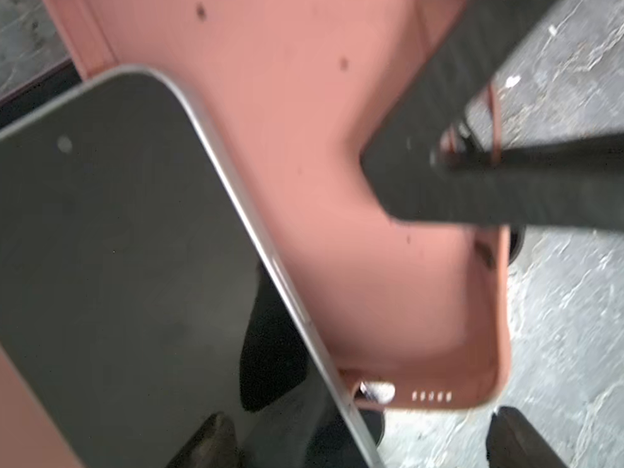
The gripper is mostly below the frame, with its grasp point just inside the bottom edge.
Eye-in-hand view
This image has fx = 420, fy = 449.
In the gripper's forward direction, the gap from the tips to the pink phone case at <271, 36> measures 26 millimeters.
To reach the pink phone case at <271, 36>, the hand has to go left.
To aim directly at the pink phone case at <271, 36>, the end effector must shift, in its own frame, up.
